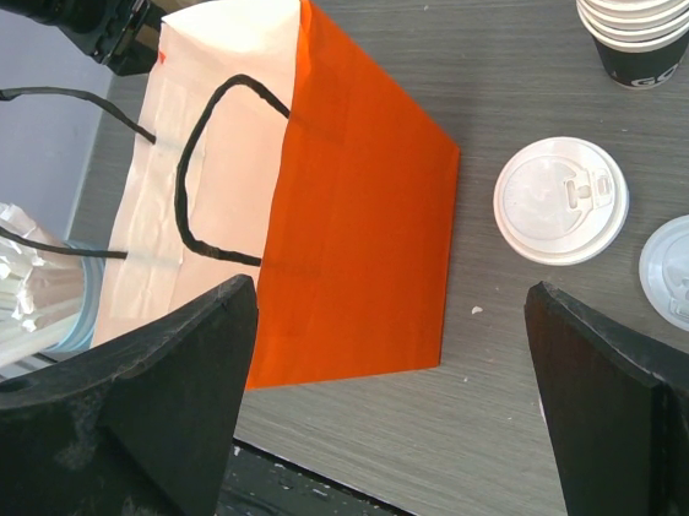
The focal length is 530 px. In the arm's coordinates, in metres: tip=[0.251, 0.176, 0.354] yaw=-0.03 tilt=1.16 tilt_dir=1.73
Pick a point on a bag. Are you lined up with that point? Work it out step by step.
Bag: pixel (289, 190)
Where the gripper would land if lowered straight down: (558, 338)
Error right in the picture ≈ -0.094 m
Error up in the picture ≈ 0.067 m
Picture right, in the arm's axes = (cos(yaw), sin(yaw)) = (cos(-0.03), sin(-0.03)) = (1.000, -0.030)
Picture up, in the arm's axes = (-sin(yaw), cos(yaw)) = (0.030, 1.000)
Move = error right · picture right + error up · picture up = -0.094 · (1.000, -0.030) + 0.067 · (0.030, 1.000) = (-0.092, 0.070) m
Target = tip + move = (0.251, 0.176) + (-0.092, 0.070) = (0.159, 0.246) m
Distance to move = √((-0.092)² + 0.070²) = 0.116 m
Lined up (within 0.02 m)? 0.116 ≥ 0.02, so no
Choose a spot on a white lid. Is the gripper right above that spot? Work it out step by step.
White lid: pixel (560, 191)
Where the gripper would land if lowered straight down: (558, 338)
Error right in the picture ≈ 0.024 m
Error up in the picture ≈ 0.093 m
Picture right, in the arm's axes = (cos(yaw), sin(yaw)) = (cos(-0.03), sin(-0.03)) = (1.000, -0.030)
Picture up, in the arm's axes = (-sin(yaw), cos(yaw)) = (0.030, 1.000)
Move = error right · picture right + error up · picture up = 0.024 · (1.000, -0.030) + 0.093 · (0.030, 1.000) = (0.027, 0.092) m
Target = tip + move = (0.251, 0.176) + (0.027, 0.092) = (0.278, 0.268) m
Distance to move = √(0.027² + 0.092²) = 0.096 m
Lined up (within 0.02 m)? 0.096 ≥ 0.02, so no
